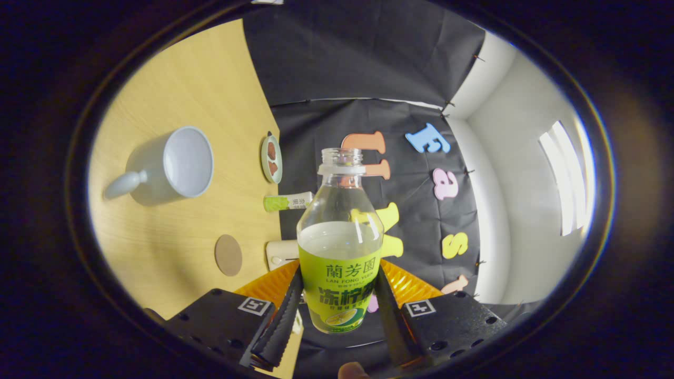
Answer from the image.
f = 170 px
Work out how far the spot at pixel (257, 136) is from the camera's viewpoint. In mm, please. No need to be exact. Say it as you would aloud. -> five hundred sixty-one millimetres
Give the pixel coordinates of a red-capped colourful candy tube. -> not visible
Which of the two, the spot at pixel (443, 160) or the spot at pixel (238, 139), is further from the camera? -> the spot at pixel (443, 160)
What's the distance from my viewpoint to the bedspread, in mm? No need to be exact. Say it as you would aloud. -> no bedspread in view
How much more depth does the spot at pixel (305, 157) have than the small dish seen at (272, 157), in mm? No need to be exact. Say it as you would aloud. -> one hundred sixty-six millimetres
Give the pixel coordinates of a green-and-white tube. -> (287, 202)
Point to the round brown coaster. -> (228, 255)
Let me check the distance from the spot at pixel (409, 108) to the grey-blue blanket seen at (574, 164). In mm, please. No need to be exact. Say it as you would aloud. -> can't see any grey-blue blanket
